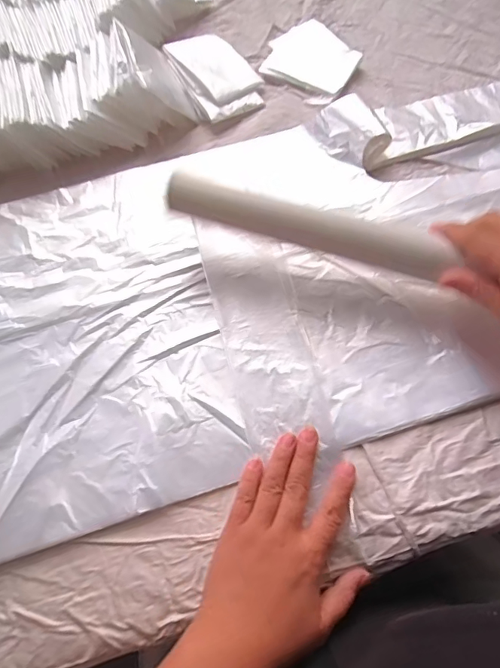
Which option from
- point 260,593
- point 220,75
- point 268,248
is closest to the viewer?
point 260,593

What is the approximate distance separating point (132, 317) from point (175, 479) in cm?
13.8

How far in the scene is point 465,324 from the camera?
382 millimetres

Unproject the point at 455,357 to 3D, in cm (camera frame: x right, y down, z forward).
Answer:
(16.3, 1.9, 37.3)

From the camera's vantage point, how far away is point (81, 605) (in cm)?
32.3

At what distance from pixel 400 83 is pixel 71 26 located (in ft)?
1.143

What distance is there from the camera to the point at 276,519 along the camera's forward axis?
1.045ft

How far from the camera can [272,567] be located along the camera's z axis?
0.302 meters

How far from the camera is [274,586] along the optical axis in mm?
296

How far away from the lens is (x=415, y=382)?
368mm

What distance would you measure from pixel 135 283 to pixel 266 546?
23.5 cm

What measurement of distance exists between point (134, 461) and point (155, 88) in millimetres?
343

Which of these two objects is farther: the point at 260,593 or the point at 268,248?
the point at 268,248

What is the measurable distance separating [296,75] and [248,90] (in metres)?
0.054

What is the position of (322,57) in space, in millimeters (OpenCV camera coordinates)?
(79, -298, 512)

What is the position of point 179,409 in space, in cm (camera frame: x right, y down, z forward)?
(-5.4, 5.8, 36.5)

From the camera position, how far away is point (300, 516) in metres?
0.325

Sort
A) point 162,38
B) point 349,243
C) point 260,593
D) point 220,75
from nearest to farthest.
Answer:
point 260,593 → point 349,243 → point 220,75 → point 162,38

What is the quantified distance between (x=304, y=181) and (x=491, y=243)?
0.187 metres

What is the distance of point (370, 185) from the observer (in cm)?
43.7

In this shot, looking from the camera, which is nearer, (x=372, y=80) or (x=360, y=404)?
(x=360, y=404)

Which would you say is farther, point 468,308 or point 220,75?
point 220,75

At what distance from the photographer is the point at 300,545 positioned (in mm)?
314
